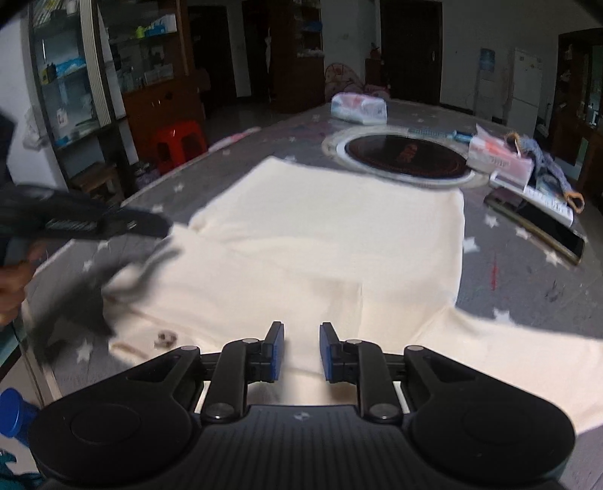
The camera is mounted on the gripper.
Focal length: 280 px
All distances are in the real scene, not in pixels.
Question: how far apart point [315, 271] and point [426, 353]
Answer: 6.0 inches.

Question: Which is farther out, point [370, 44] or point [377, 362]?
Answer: Point [370, 44].

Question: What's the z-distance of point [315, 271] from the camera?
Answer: 9.1 inches.

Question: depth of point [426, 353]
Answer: 3.3 inches.

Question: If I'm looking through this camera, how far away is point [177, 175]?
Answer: 17.0 inches.

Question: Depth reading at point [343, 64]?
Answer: 133.0 inches.

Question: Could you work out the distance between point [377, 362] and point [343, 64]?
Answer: 176.0 inches.

